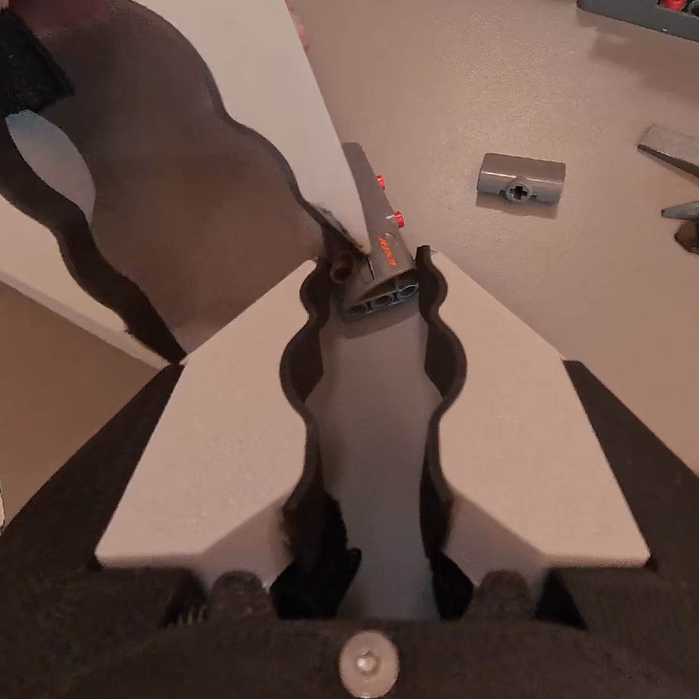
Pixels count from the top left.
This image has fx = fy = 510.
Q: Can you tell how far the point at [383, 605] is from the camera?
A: 14.0 cm
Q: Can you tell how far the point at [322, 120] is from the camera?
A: 11.2 cm
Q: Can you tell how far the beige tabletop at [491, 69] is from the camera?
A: 15.8 cm
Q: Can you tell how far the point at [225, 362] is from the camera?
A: 9.5 cm
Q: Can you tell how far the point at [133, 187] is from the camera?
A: 17.9 cm
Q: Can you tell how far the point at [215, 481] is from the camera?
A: 7.5 cm
